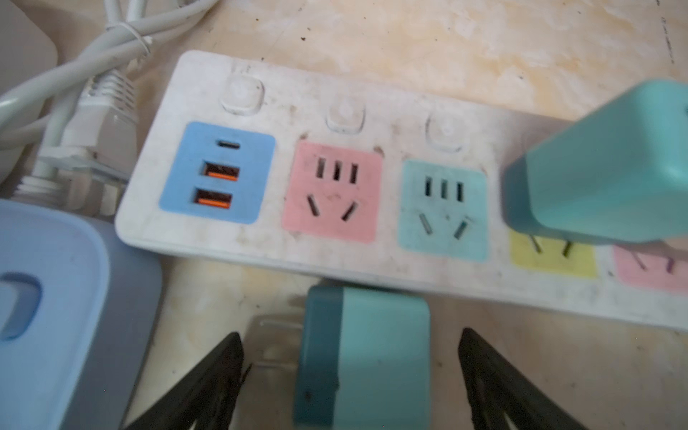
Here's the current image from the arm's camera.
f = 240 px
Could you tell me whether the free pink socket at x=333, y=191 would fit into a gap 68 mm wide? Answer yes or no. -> yes
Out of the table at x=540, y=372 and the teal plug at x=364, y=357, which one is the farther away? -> the table
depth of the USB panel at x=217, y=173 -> 9.0 cm
